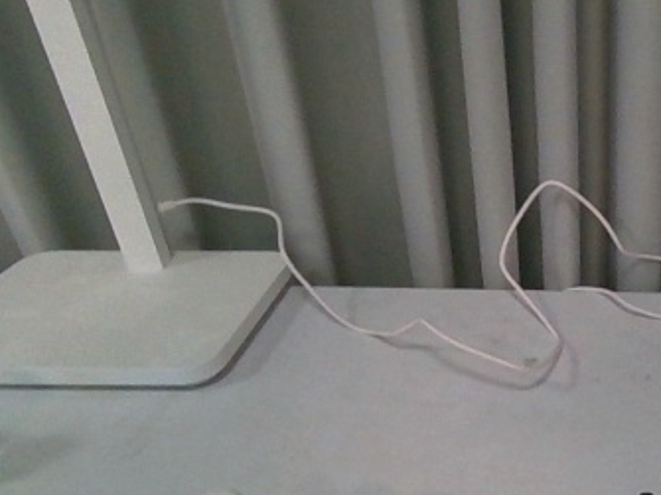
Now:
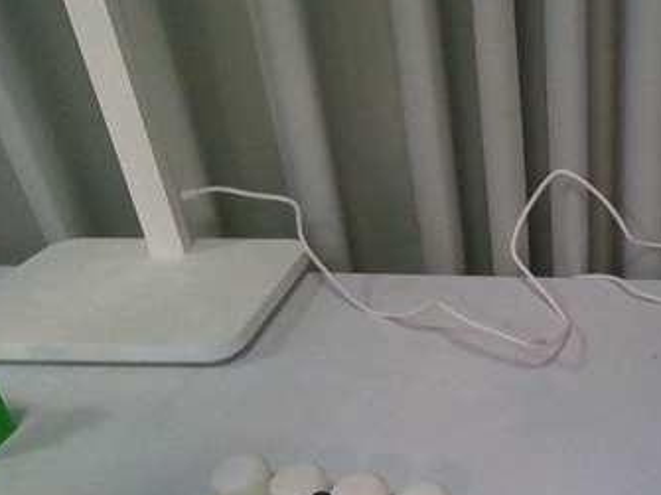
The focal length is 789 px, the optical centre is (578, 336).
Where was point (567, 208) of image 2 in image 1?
[557, 218]
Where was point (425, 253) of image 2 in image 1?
[411, 264]
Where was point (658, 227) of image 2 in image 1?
[651, 237]
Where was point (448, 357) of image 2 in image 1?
[435, 378]
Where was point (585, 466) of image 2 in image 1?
out of view
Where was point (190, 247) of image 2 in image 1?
[168, 260]
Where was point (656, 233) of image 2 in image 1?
[649, 243]
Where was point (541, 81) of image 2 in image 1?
[530, 88]
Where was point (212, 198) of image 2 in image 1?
[190, 208]
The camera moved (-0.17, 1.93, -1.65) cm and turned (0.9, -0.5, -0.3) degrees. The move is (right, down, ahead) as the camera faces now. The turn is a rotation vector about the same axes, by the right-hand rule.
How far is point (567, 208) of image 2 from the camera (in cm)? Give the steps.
Match in image 1: (557, 218)
Lens distortion: small
Without the rotation = (557, 218) rotated by (-0.9, 0.5, 0.3) degrees = (565, 231)
Shift in y = 231 - 208 = 23 px
Pixels from centre = 231 - 336 = -105 px
Depth = (focal length × move down - pixels from centre × move ahead) / shift = (789 × 1.93 - (-105) × (-1.65)) / 23 = (1522.77 - 173.25) / 23 = 1349.52 / 23 = 58.7 cm
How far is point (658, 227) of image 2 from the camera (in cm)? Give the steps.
Match in image 1: (651, 237)
Lens distortion: small
Without the rotation = (651, 237) rotated by (-0.9, 0.5, 0.3) degrees = (658, 250)
Shift in y = 250 - 227 = 23 px
Pixels from centre = 250 - 336 = -86 px
Depth = (focal length × move down - pixels from centre × move ahead) / shift = (789 × 1.93 - (-86) × (-1.65)) / 23 = (1522.77 - 141.9) / 23 = 1380.87 / 23 = 60.0 cm
